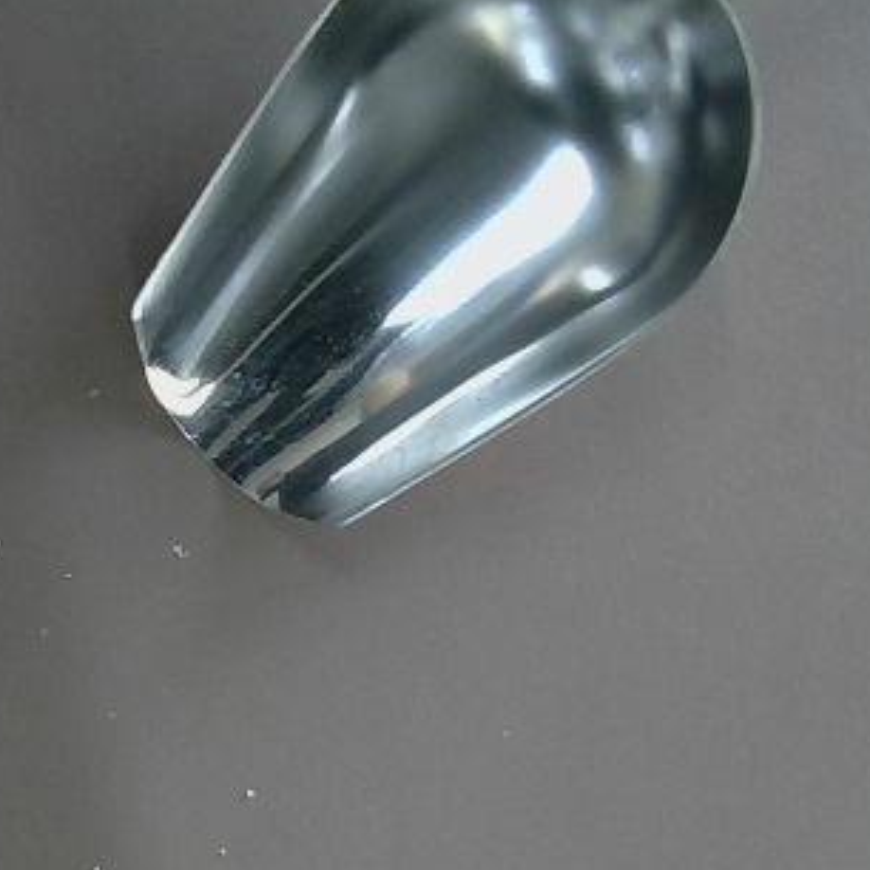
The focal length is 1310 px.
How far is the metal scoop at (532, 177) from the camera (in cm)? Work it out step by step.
Actual size ≈ 9.6 cm
Opposite edges: (314, 26), (688, 285)
Size in pixels = √((688 - 314)² + (285 - 26)²) = 455 px
Depth = focal length · actual size / size in pixels = 1310 · 9.6 / 455 = 27.6 cm
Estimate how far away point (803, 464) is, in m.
0.318
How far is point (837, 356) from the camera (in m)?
0.316
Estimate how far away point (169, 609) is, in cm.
32.0
